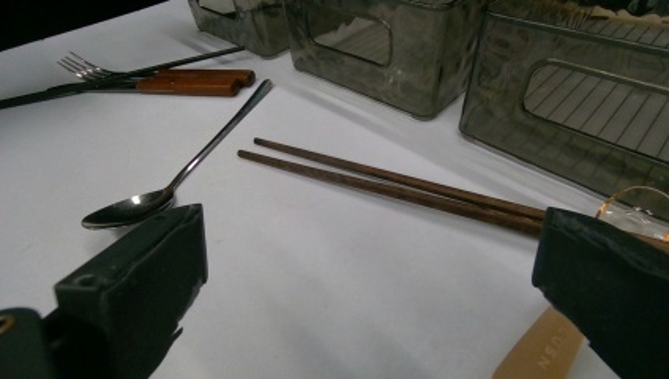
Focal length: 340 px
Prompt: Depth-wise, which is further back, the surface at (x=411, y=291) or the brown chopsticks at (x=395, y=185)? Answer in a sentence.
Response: In this photo, of the surface at (x=411, y=291) and the brown chopsticks at (x=395, y=185), the more distant one is the brown chopsticks at (x=395, y=185).

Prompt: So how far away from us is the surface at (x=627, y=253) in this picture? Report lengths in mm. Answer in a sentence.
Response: The distance from the camera to the surface at (x=627, y=253) is 65 mm.

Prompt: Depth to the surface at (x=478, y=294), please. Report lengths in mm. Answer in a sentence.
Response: Seen from the camera, the surface at (x=478, y=294) lies at a depth of 149 mm.

